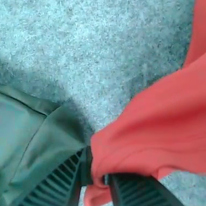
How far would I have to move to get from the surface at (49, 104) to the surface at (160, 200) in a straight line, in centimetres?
about 11.9cm
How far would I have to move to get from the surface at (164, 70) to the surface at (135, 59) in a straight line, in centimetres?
about 2.4cm
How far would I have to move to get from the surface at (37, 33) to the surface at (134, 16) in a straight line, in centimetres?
about 8.0cm
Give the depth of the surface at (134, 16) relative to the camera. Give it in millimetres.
about 194mm
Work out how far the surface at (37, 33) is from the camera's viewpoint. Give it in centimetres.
about 20.7cm
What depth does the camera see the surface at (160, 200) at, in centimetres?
about 8.9cm
